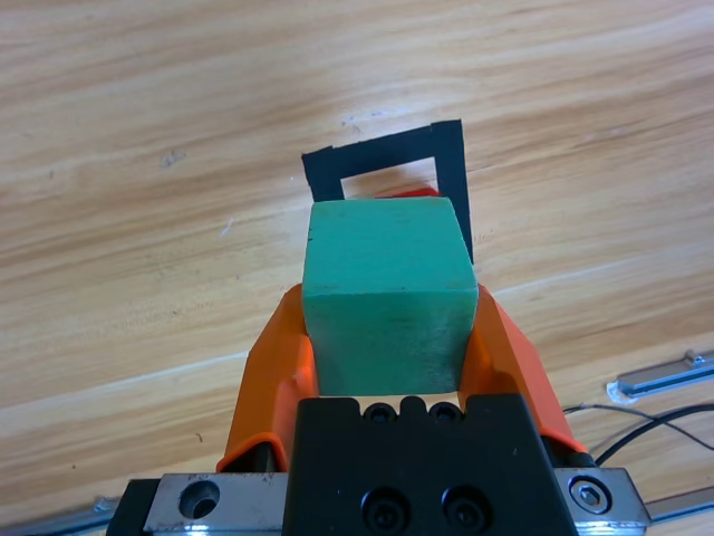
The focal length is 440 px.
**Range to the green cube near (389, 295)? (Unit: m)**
Somewhere near 0.101 m.

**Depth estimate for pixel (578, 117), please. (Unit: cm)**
Maybe 28.4 cm.

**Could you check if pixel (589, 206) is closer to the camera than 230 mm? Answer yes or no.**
No

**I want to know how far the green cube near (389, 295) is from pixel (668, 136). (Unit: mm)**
Roughly 300 mm in a straight line.

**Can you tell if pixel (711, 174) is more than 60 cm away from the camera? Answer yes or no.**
No

